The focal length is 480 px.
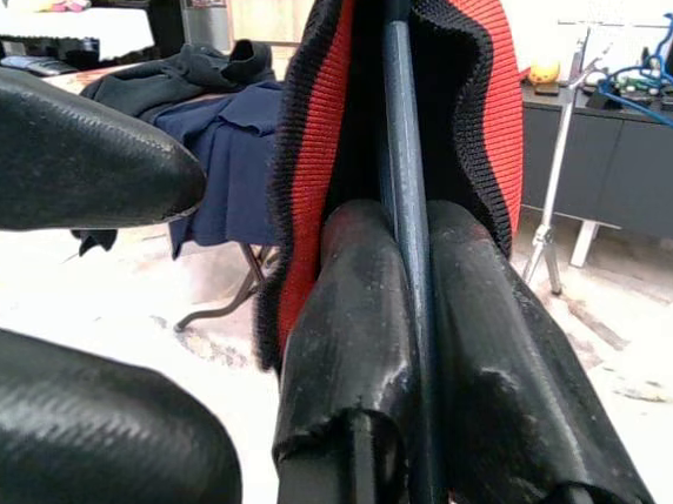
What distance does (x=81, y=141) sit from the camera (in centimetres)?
8.5

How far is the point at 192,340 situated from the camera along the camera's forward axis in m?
1.403

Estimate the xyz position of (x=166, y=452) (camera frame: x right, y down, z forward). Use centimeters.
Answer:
(-2.0, 2.4, 5.7)

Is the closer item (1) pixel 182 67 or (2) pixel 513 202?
(2) pixel 513 202

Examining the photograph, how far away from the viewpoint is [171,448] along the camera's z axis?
0.058 meters

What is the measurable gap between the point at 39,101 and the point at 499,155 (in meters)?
0.089

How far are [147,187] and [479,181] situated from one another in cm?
6.7

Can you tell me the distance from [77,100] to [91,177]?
0.048 feet

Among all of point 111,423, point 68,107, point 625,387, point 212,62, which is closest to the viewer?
point 111,423

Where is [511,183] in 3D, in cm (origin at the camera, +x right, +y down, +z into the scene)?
(3.8, -1.5, 10.3)

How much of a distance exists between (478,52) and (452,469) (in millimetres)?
75

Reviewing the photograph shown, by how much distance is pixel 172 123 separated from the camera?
2.292 feet

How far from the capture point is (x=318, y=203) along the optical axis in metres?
0.093

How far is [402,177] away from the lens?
8.4 centimetres

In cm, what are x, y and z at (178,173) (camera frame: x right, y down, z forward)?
(-3.3, -1.6, 9.6)

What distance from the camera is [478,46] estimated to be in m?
0.092

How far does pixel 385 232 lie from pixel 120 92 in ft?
2.738

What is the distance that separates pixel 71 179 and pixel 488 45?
0.084 metres

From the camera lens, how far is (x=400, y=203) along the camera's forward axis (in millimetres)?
82

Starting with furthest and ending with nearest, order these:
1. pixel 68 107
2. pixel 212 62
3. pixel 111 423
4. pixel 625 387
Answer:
pixel 625 387, pixel 212 62, pixel 68 107, pixel 111 423

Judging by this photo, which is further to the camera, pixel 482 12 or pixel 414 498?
pixel 482 12

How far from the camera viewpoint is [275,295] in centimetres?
9.6
